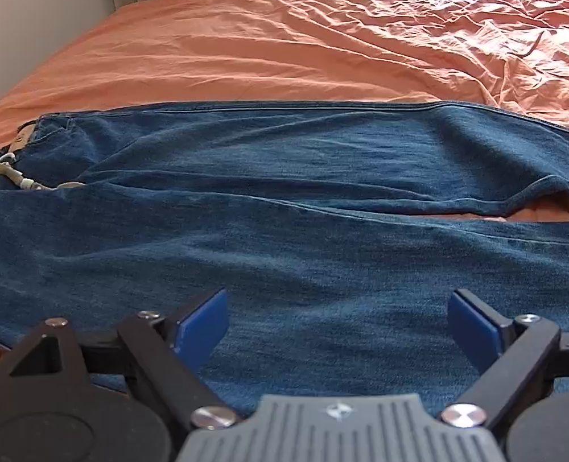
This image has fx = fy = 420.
Q: Compute the depth of the point at (138, 225) in camera coordinates. Give it in centimeters.
A: ~39.8 cm
Q: Estimate depth: the point at (16, 141). Give it in centimeters.
A: ~58.5 cm
Q: Report the depth value at the point at (158, 13). Give it in centimeters.
A: ~106.5 cm
Q: Assess if the point at (54, 99) is at a larger distance from the camera than the point at (472, 400).
A: Yes
Q: Does the point at (462, 82) fall at a range of less than 40 cm from the camera?
A: No
Q: Is the point at (252, 389) nearer than 59 cm to the camera or not?
A: Yes
